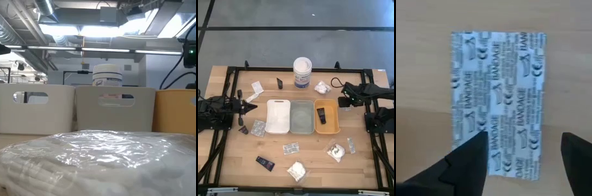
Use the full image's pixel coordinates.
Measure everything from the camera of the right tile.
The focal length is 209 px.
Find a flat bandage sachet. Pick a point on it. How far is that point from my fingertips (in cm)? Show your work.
Where the fingertips would meet: pixel (527, 142), depth ≈ 10.9 cm
Flat bandage sachet: pixel (497, 104), depth ≈ 12.9 cm
Ahead = object depth - fingertip depth = 12.9 - 10.9 = 2.0 cm
Right of the fingertips ≈ -1.6 cm
Down from the fingertips ≈ -2.0 cm
Distance = √(ahead² + right² + down²) = √(2.0² + (-1.6)² + (-2.0)²) = 3.2 cm
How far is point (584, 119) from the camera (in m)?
0.129
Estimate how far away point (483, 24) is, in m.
0.121
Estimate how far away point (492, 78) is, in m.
0.126
